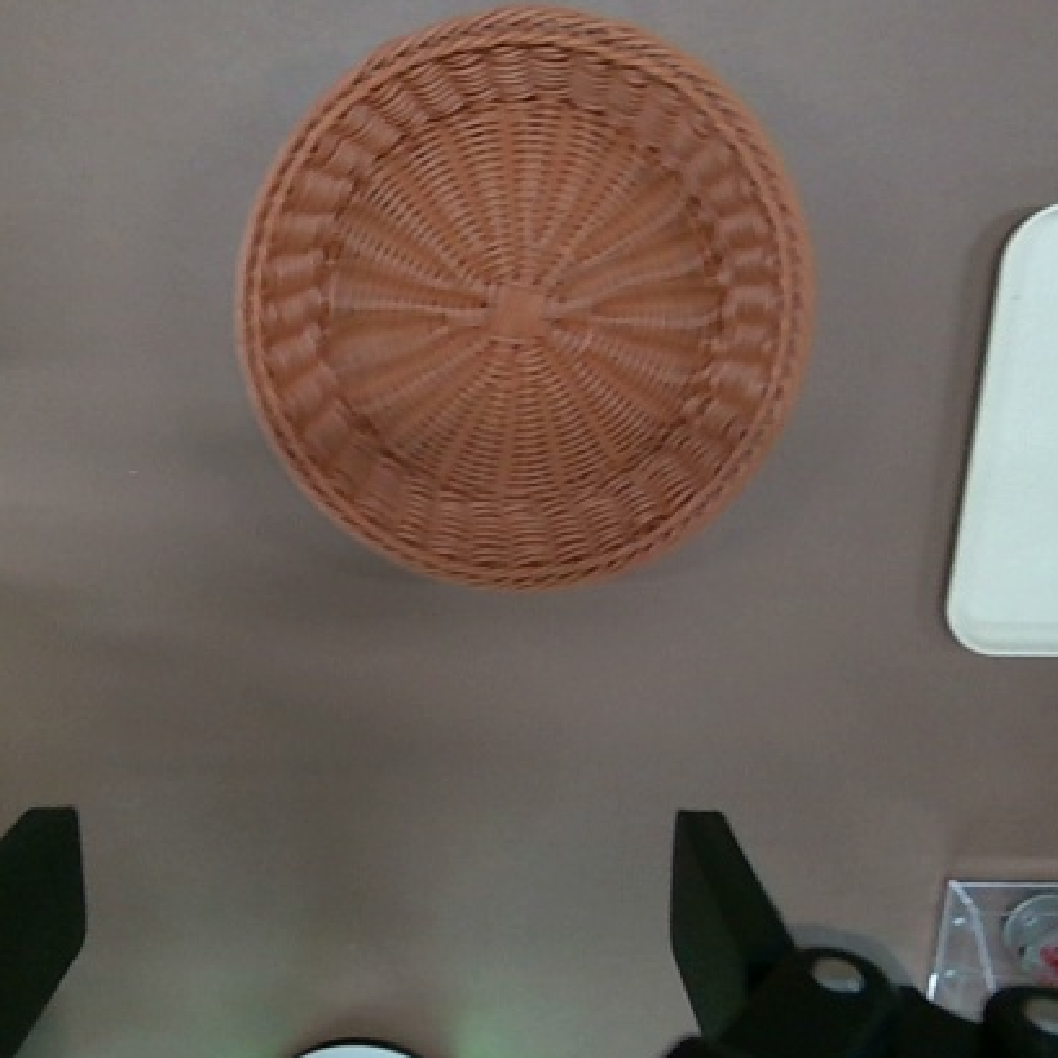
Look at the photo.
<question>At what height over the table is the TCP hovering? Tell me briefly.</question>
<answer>The drop is 43.3 cm.</answer>
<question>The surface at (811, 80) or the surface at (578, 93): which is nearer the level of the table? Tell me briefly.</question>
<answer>It's the surface at (811, 80).</answer>
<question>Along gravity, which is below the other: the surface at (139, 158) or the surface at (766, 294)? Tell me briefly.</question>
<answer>It's the surface at (139, 158).</answer>
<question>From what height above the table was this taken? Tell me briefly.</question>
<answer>It's 57.5 cm up.</answer>
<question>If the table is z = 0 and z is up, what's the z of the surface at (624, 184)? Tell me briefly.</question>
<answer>It's 1.5 cm up.</answer>
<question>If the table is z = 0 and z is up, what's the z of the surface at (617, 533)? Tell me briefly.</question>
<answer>It's 4.5 cm up.</answer>
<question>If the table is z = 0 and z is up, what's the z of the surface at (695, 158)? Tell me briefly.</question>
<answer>Its height is 3.0 cm.</answer>
